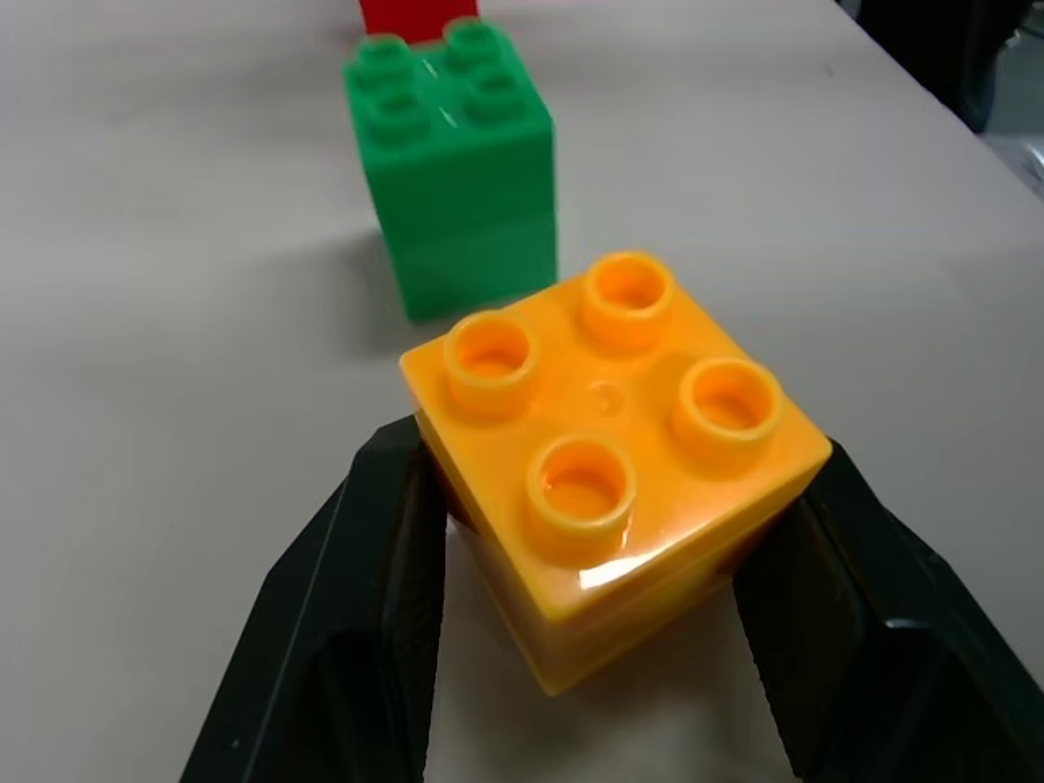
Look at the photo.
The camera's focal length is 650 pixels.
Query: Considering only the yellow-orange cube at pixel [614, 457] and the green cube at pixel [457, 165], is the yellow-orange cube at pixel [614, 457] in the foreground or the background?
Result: The foreground
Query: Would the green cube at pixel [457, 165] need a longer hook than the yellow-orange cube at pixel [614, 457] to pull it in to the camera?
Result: Yes
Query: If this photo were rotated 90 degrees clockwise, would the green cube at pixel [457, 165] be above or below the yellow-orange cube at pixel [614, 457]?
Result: Above
